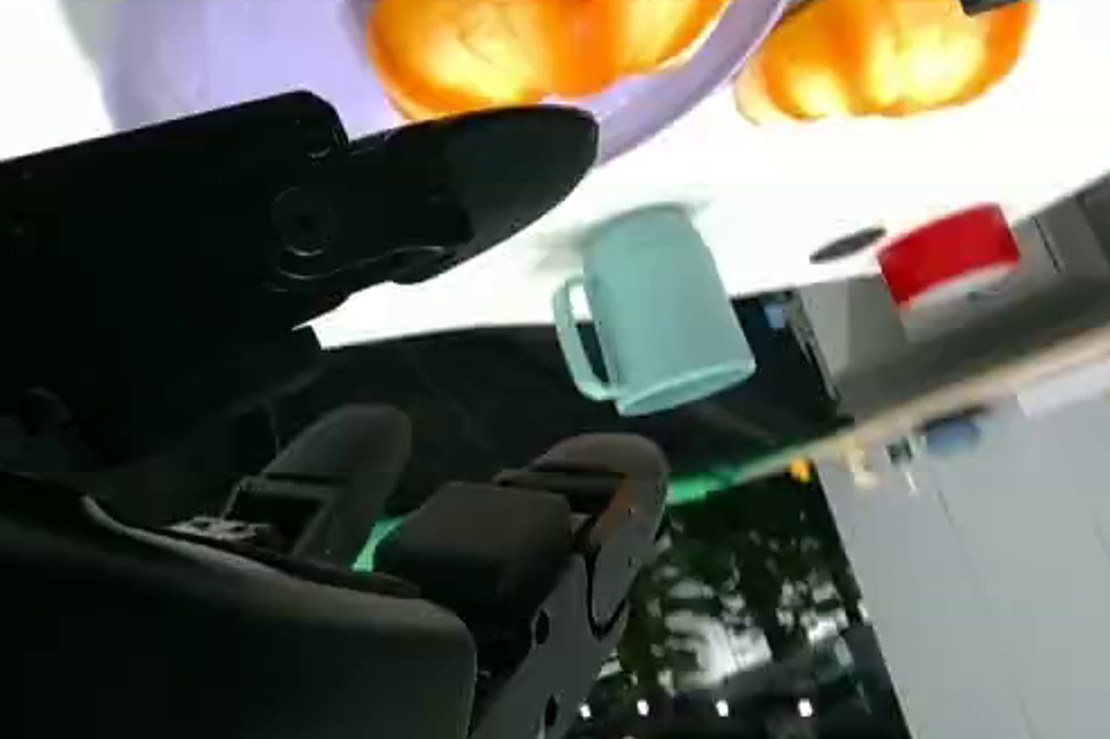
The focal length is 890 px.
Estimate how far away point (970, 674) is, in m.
2.33
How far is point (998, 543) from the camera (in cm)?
217.7
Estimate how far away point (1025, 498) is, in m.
2.08
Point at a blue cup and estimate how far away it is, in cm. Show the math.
Position in the image: (670, 337)
Edge pixels: (562, 347), (722, 282)
Apparent span = √((722 − 562)² + (347 − 282)²) = 173 px
Physical span ≈ 9.4 cm
Depth = focal length × physical span / apparent span = 890 × 9.4 / 173 = 48.4 cm
